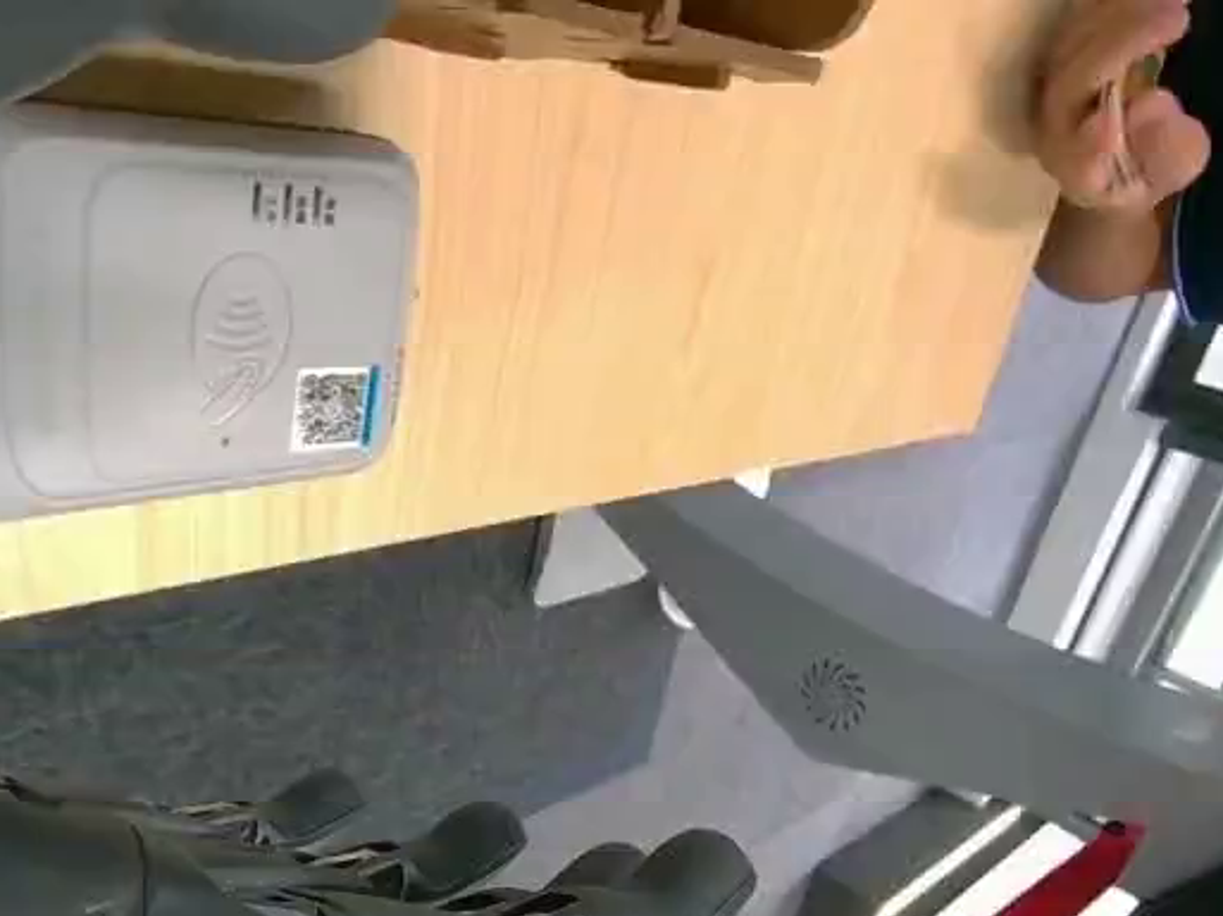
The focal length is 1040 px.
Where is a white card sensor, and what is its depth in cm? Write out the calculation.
Pixel: (137, 301)
Edge pixels: (123, 115), (172, 494)
Apparent size = √((172 − 123)² + (494 − 115)²) = 382 px
Real size ≈ 8.7 cm
Depth = focal length × real size / apparent size = 1040 × 8.7 / 382 = 23.7 cm
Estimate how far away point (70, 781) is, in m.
1.236
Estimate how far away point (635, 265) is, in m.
0.374
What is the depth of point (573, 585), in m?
1.614
